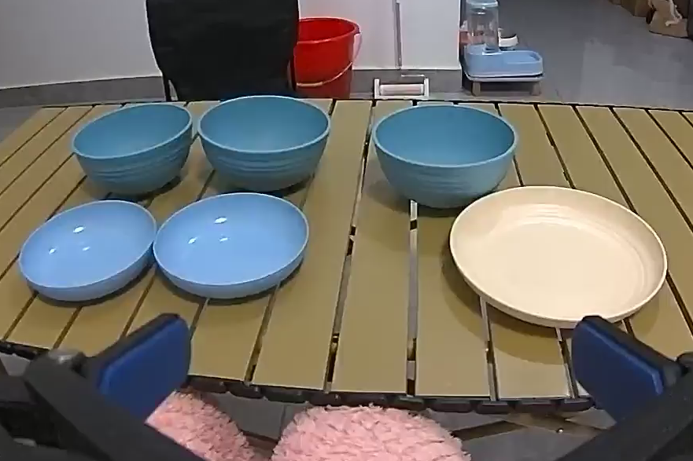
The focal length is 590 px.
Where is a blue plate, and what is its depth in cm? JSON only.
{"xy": [230, 244], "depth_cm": 54.0}
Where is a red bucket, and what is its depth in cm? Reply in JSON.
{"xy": [326, 45], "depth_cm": 182.9}
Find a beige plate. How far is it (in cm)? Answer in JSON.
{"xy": [549, 254], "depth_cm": 51.4}
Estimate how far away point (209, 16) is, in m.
1.257
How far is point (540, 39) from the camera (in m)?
2.841
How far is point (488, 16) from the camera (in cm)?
206.9
